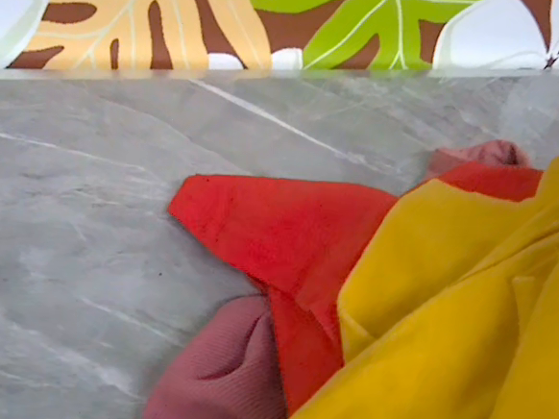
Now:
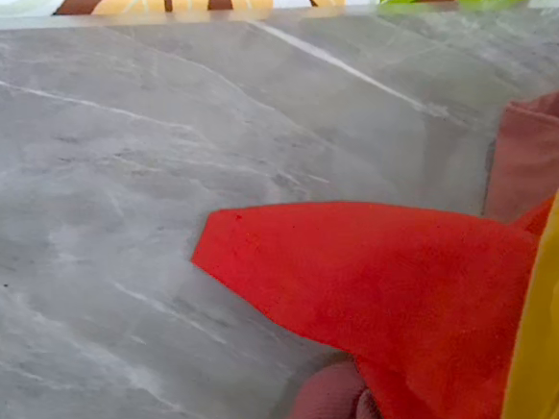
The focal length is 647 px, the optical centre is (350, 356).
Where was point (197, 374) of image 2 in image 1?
[160, 372]
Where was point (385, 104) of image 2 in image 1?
[311, 151]
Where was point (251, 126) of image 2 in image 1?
[196, 168]
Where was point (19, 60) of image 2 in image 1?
out of view
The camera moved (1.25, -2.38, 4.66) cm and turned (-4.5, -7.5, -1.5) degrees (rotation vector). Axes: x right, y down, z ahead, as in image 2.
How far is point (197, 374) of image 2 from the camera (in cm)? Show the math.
Same point in image 1: (160, 372)
Lens distortion: small
Corrected for the turn = (160, 372) rotated by (4.5, 7.5, 1.5) degrees = (249, 318)
Disparity in y = 318 - 374 = -56 px
Pixels from centre = 318 - 356 = -38 px
Depth = (focal length · move down - pixels from centre · move ahead) / disparity = (647 · (-2.38) - (-38) · 4.66) / (-56) = (-1539.86 - (-177.08)) / (-56) = -1362.78 / (-56) = 24.3 cm
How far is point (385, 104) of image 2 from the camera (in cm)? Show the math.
Same point in image 1: (311, 151)
Lens distortion: small, but non-square pixels can throw off triangulation
Depth by eye ≈ 33.9 cm
